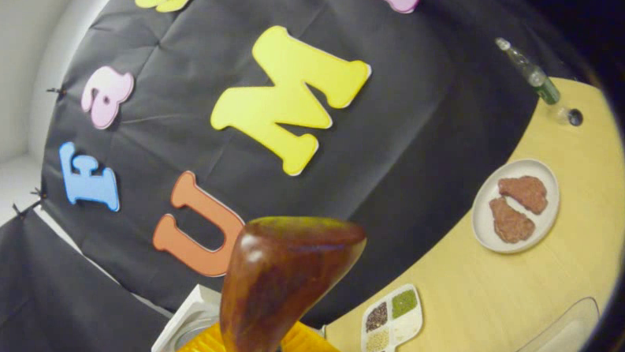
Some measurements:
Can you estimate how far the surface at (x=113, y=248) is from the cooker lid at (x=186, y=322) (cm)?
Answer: 64.3
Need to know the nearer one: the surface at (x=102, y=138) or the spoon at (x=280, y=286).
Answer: spoon at (x=280, y=286)
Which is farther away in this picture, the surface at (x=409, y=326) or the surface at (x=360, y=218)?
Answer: surface at (x=360, y=218)
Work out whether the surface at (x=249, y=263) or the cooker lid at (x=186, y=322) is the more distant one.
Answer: cooker lid at (x=186, y=322)
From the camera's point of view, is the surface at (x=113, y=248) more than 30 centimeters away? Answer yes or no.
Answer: yes
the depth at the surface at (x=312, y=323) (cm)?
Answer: 66.3
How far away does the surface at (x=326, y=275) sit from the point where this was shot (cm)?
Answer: 6.5
